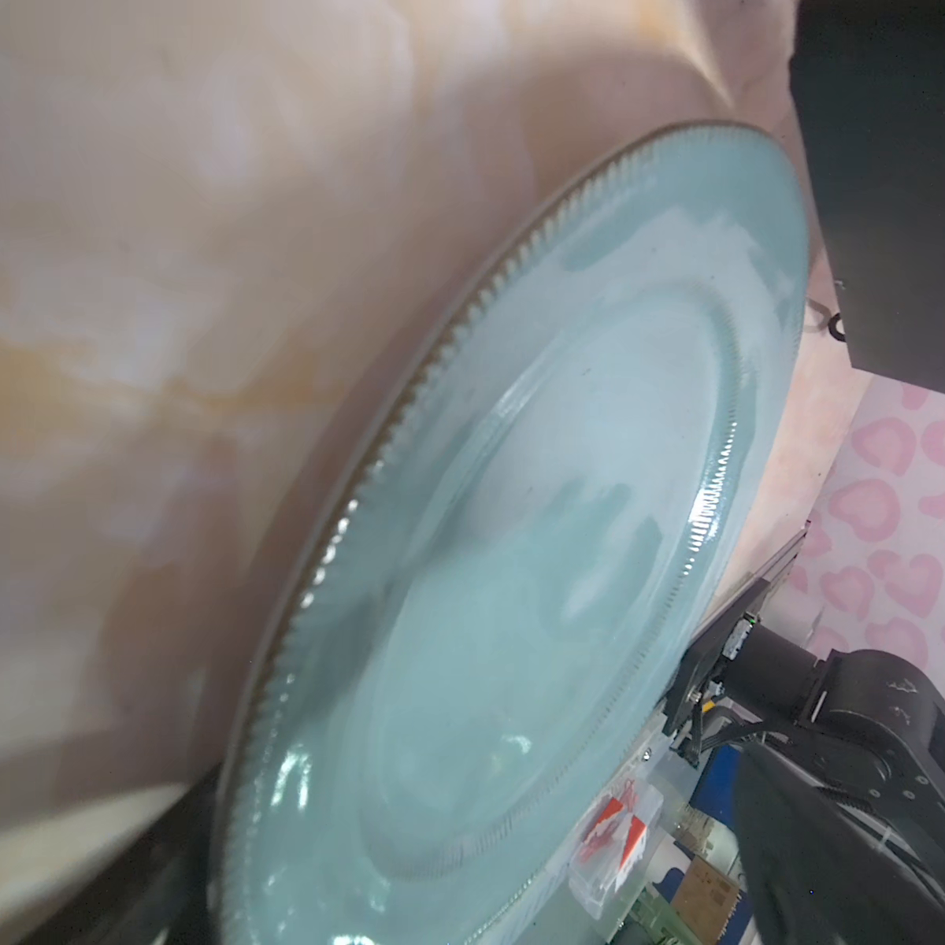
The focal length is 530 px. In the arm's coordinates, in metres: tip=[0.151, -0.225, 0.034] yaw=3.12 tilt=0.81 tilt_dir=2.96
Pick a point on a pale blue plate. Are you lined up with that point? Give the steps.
Pale blue plate: pixel (475, 644)
Going straight down, the gripper lands at: (407, 695)
Offset right in the picture ~ 0.019 m
Offset up in the picture ~ -0.003 m
Picture right, in the arm's axes = (cos(yaw), sin(yaw)) = (cos(3.12), sin(3.12)) = (-1.000, 0.022)
Picture up, in the arm's axes = (-sin(yaw), cos(yaw)) = (-0.022, -1.000)
Move = offset right * picture right + offset up * picture up = 0.019 * (-1.000, 0.022) + (-0.003) * (-0.022, -1.000) = (-0.019, 0.003) m
New position = tip + move = (0.151, -0.225) + (-0.019, 0.003) = (0.132, -0.222) m
Length of the move = sqrt((-0.019)**2 + 0.003**2) = 0.019 m
Lined up (within 0.02 m)? 0.019 < 0.02, so yes
